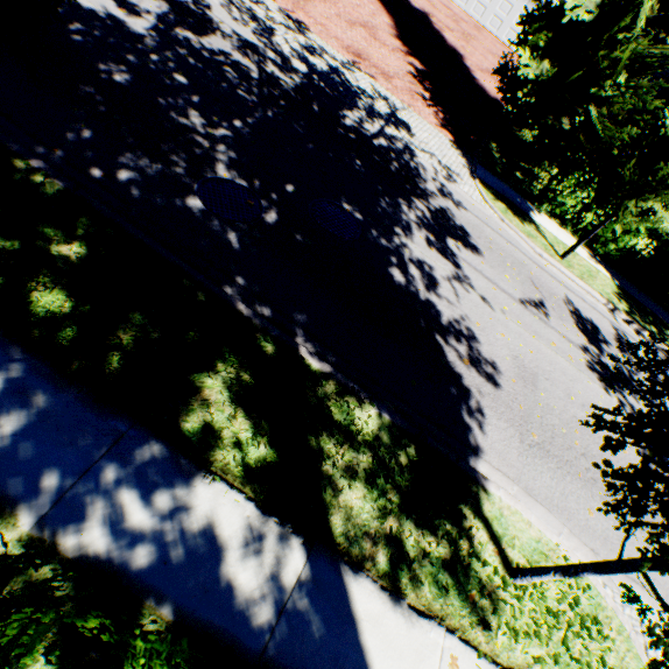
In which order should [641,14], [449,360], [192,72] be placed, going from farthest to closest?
1. [641,14]
2. [192,72]
3. [449,360]

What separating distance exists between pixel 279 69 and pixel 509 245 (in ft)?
27.0

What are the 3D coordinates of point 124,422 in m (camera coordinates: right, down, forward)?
(-2.12, 0.90, 3.80)

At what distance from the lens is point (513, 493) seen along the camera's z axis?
5.62 m

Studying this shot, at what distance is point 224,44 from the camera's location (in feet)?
33.1

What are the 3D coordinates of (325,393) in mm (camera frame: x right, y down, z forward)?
(-110, 812, 5053)

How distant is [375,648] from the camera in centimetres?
356

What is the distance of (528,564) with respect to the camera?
485 centimetres

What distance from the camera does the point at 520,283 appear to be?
9882 millimetres

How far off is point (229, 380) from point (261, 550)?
75.3 inches

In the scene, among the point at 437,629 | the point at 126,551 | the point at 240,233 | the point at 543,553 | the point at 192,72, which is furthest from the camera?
the point at 192,72

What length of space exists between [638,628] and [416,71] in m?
18.9

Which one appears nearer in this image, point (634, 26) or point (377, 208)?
point (377, 208)

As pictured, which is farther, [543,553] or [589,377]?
[589,377]

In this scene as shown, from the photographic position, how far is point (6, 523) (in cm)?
300

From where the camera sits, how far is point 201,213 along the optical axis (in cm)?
617

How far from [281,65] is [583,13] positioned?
8841mm

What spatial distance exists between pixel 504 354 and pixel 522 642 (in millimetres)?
4888

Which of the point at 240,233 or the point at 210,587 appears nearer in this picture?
the point at 210,587

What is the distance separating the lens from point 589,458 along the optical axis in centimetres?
688

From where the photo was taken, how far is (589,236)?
445 inches

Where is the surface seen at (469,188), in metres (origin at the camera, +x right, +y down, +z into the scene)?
(4.35, -4.68, 12.10)

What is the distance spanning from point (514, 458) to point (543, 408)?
1.69 meters
